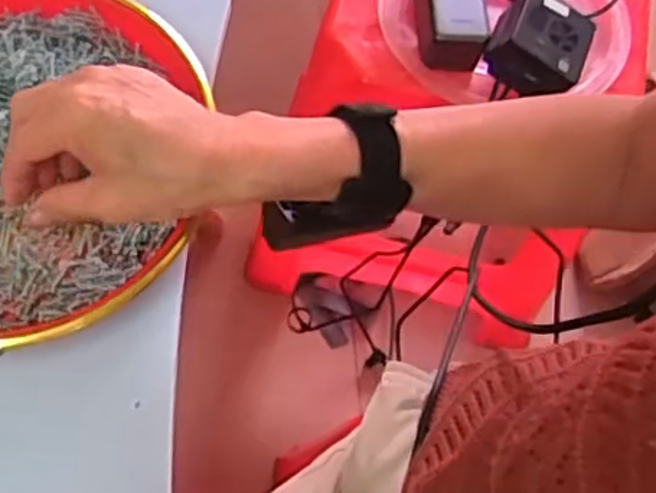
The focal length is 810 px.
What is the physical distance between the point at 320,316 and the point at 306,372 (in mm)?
97

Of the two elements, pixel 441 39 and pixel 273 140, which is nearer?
pixel 273 140

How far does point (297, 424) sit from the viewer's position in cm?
108.7

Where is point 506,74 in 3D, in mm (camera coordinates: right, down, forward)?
(164, -160, 767)

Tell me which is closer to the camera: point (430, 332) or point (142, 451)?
point (142, 451)

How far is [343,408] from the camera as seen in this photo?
3.636 ft

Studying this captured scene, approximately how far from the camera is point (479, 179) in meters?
0.394

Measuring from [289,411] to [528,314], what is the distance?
0.331 metres

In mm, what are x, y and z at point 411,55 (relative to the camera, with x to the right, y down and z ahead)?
(82, -189, 810)

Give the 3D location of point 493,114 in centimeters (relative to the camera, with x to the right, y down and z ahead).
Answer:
(7.9, -6.4, 40.1)

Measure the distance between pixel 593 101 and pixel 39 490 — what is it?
0.319m

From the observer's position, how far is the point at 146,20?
1.483 ft

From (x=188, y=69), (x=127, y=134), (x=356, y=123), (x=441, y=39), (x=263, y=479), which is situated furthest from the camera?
(x=263, y=479)

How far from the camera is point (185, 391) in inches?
41.51

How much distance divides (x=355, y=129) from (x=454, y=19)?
41.5cm

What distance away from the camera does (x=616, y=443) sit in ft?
0.953

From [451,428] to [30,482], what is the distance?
234 millimetres

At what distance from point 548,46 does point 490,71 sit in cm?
5.8

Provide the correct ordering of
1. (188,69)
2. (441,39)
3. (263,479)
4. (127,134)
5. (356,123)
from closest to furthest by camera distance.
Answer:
1. (127,134)
2. (356,123)
3. (188,69)
4. (441,39)
5. (263,479)

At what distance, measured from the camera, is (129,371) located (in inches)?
15.52

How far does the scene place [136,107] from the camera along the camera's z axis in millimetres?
354

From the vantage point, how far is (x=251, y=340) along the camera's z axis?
1.096 m

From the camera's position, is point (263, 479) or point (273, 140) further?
point (263, 479)
